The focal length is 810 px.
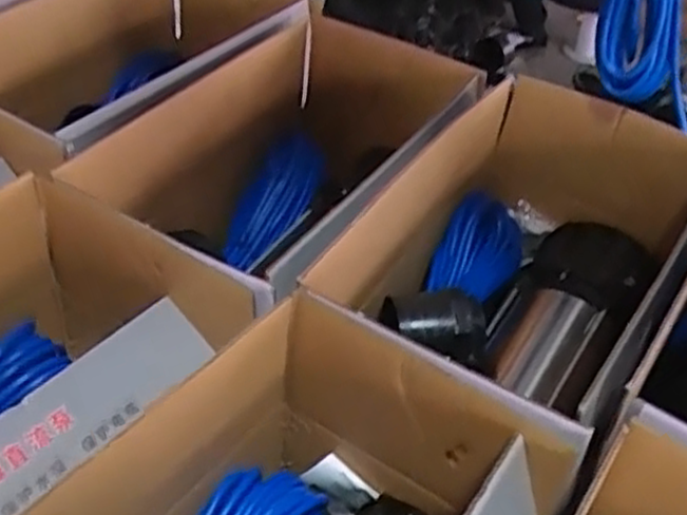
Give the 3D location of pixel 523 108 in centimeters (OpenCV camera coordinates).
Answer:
(18.7, -15.5, 83.6)

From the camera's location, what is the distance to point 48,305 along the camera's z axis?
70.8 cm

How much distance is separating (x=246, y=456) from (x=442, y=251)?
0.31 meters

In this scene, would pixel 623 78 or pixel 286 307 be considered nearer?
pixel 286 307

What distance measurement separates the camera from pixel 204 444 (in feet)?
1.80

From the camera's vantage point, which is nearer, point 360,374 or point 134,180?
point 360,374

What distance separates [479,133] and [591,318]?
0.691 feet

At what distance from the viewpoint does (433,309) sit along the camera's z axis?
73.1 cm

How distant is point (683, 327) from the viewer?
77.8 cm

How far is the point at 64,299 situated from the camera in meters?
0.71

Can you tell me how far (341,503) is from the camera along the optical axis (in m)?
0.67

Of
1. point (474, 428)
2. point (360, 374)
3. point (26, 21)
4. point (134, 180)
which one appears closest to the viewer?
point (474, 428)

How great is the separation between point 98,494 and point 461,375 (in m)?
0.23

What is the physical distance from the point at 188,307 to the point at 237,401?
128mm

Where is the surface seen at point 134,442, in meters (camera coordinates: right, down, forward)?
(-0.121, 0.107, 0.469)

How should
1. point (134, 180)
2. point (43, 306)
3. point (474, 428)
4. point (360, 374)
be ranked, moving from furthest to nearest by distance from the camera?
1. point (134, 180)
2. point (43, 306)
3. point (360, 374)
4. point (474, 428)

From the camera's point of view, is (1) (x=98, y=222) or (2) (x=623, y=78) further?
(2) (x=623, y=78)

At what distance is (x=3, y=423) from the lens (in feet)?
1.75

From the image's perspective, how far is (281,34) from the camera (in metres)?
0.86

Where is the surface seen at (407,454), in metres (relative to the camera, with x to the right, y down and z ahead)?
(0.051, 0.155, 0.635)

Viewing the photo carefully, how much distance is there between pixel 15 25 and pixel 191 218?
0.28 m

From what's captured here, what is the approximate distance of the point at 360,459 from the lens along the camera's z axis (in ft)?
2.05

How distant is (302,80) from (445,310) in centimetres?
34.3
